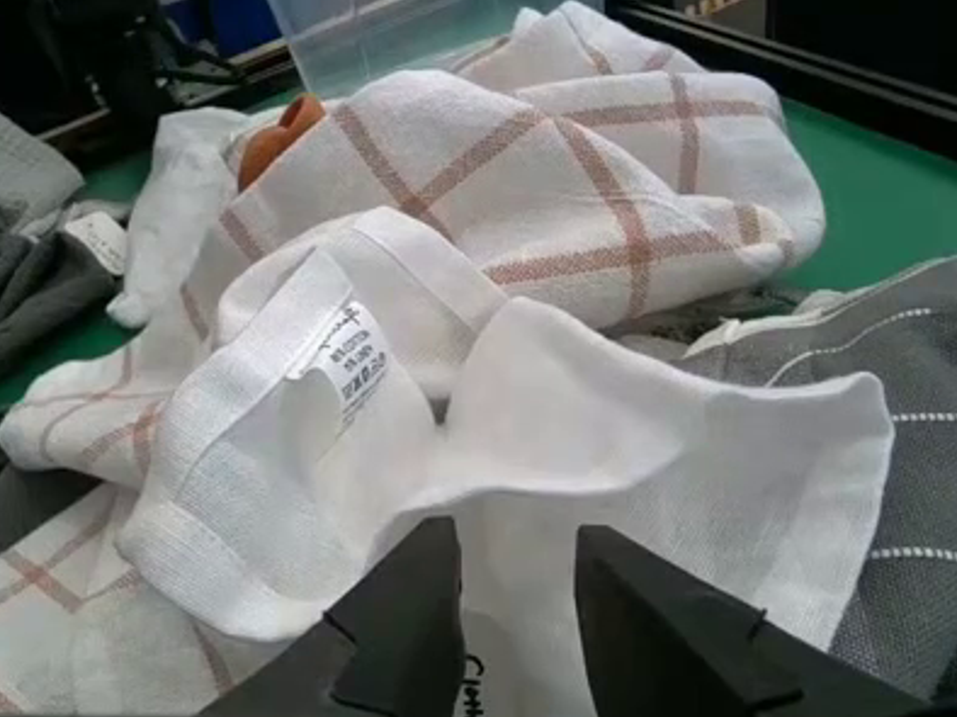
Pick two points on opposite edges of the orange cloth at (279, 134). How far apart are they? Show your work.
True size ≈ 3.9 cm
Opposite edges: (238, 173), (316, 100)
Size in the image = √((316 − 238)² + (173 − 100)²) = 107 px
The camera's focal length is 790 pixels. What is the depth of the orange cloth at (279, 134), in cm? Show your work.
Depth = focal length × true size / size in the image = 790 × 3.9 / 107 = 28.8 cm
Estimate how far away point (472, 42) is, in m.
0.52
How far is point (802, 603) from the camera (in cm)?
13.0
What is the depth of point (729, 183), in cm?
29.7
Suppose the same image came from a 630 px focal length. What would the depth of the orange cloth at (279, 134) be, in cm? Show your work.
Depth = focal length × true size / size in the image = 630 × 3.9 / 107 = 23.0 cm
